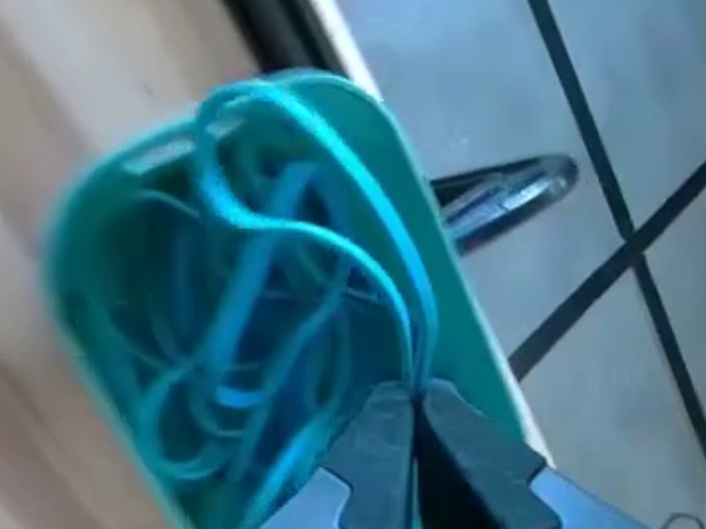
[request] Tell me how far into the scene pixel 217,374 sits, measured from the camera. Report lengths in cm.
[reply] 18.1
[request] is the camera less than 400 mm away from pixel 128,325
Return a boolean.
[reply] True
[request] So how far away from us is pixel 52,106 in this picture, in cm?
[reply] 19.1
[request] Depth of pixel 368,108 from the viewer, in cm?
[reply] 18.0
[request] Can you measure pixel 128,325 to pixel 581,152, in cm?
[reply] 168.0
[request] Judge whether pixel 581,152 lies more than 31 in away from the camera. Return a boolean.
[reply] True
